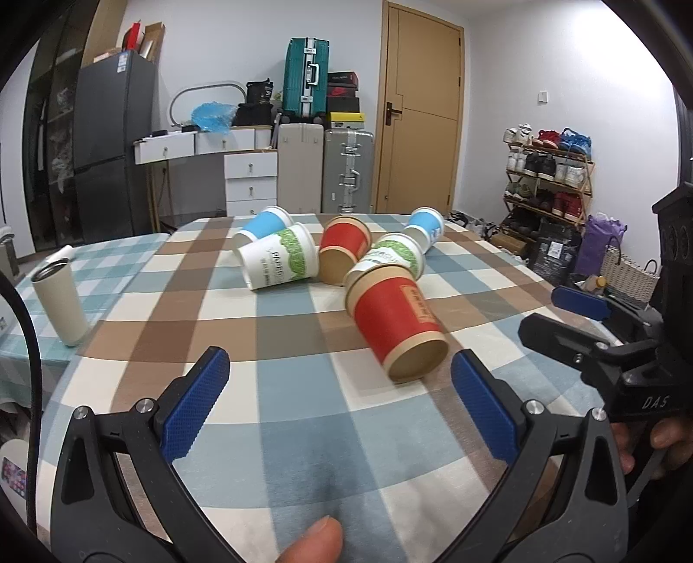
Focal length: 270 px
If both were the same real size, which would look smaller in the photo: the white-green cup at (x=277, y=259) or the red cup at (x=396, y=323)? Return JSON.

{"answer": "the white-green cup"}

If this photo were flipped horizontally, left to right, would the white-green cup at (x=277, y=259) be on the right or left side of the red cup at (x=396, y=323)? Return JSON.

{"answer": "right"}

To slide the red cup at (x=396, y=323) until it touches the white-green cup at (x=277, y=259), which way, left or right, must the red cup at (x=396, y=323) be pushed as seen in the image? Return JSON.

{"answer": "left"}

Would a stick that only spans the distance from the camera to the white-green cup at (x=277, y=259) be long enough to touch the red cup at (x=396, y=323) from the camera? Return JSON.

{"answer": "yes"}

